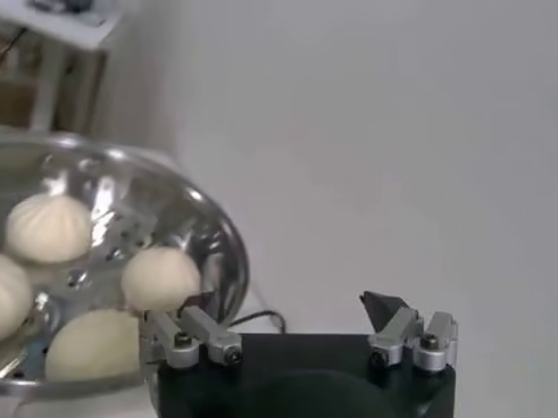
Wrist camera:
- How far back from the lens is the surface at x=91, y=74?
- 1.362 m
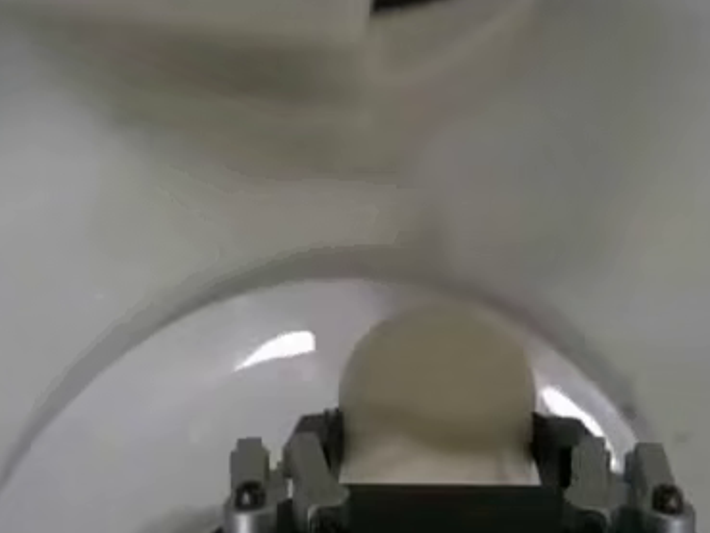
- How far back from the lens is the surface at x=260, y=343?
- 0.295 m
